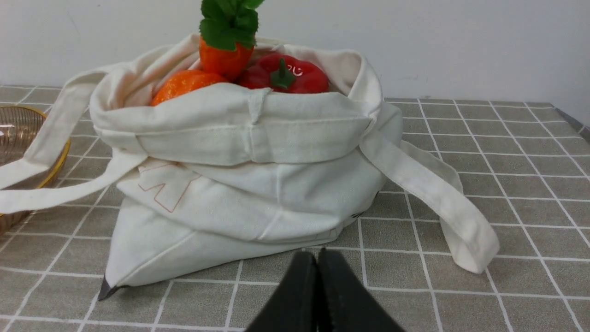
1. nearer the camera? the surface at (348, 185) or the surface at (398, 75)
the surface at (348, 185)
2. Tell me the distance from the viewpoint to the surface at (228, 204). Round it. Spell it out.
twenty-eight centimetres
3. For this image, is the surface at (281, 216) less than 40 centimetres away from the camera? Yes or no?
yes
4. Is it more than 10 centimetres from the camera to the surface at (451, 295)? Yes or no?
yes
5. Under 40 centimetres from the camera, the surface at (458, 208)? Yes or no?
yes
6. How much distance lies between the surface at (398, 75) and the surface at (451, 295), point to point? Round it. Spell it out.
thirty-five centimetres
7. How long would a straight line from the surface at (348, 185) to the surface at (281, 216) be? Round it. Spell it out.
five centimetres
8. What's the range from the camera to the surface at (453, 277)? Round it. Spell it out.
thirty-two centimetres
